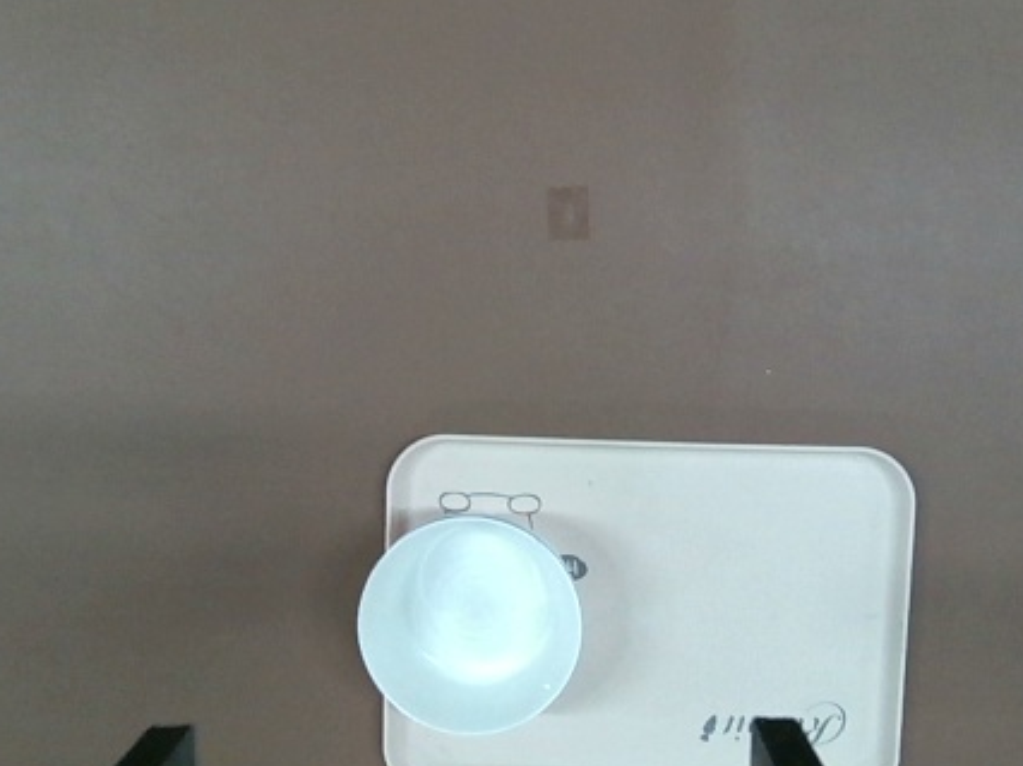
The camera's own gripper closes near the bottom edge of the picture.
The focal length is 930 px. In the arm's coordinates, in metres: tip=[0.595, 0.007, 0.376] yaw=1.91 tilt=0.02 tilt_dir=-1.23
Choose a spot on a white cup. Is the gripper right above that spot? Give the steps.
White cup: pixel (469, 603)
Where the gripper would land: (534, 436)
Error right in the picture ≈ -0.038 m
Error up in the picture ≈ -0.093 m
Picture right, in the arm's axes = (cos(yaw), sin(yaw)) = (cos(1.91), sin(1.91)) = (-0.333, 0.943)
Picture up, in the arm's axes = (-sin(yaw), cos(yaw)) = (-0.943, -0.333)
Move = error right * picture right + error up * picture up = -0.038 * (-0.333, 0.943) + (-0.093) * (-0.943, -0.333) = (0.100, -0.005) m
Goal = tip + move = (0.595, 0.007) + (0.100, -0.005) = (0.695, 0.002) m
Distance to move = sqrt(0.100^2 + (-0.005)^2) = 0.100 m
Lined up (within 0.02 m)? 0.100 >= 0.02, so no
